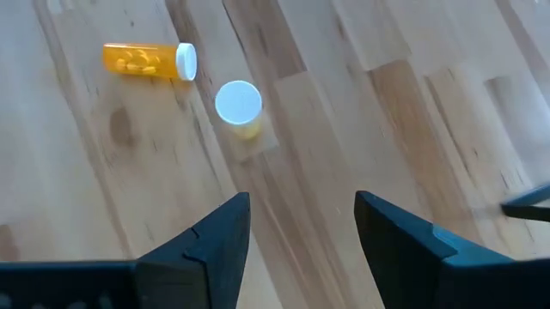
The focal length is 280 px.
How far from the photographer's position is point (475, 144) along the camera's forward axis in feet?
0.74

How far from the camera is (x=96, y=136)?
8.32 inches

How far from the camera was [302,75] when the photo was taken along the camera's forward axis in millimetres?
225

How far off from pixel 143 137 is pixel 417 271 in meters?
0.20

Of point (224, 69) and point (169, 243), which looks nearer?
point (169, 243)

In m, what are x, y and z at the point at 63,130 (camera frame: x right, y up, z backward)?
(-0.166, 0.018, -0.210)

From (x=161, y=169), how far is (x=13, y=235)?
0.375ft

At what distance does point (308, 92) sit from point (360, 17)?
0.262 ft

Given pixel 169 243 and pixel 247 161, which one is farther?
pixel 247 161

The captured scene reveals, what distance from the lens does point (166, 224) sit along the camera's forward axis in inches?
8.14

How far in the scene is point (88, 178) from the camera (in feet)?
0.68

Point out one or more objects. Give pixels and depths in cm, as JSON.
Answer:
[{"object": "orange bottle", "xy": [141, 59], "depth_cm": 20.4}, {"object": "yellowish white-capped bottle", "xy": [238, 105], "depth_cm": 15.7}]

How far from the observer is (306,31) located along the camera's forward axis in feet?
0.75

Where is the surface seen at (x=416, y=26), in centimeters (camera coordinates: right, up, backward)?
(11.6, 11.0, -23.5)

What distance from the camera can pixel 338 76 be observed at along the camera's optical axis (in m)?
0.23

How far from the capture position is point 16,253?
19.9 centimetres

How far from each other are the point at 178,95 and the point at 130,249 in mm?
121
